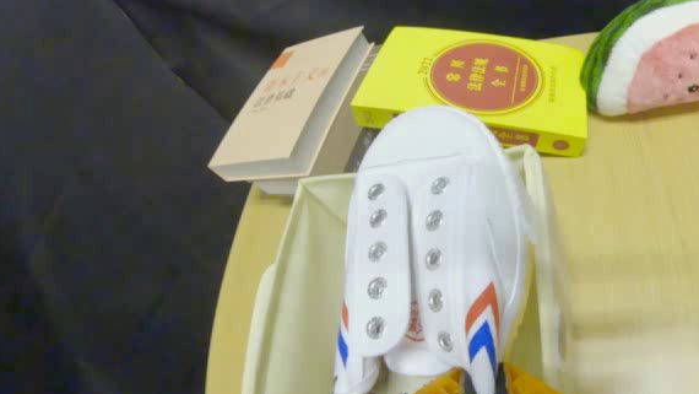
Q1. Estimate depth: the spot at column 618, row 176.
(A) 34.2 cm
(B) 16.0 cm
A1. A

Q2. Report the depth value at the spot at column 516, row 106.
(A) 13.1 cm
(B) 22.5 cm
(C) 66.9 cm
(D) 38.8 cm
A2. D

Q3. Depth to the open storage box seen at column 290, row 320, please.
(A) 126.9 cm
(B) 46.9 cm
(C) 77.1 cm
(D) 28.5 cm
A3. D

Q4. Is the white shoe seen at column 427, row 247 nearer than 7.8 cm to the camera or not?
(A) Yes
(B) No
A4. B

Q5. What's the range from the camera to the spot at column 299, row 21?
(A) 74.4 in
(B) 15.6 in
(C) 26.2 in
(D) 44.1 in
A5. C

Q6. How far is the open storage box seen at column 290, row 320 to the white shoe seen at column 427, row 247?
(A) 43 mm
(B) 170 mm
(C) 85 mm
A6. B

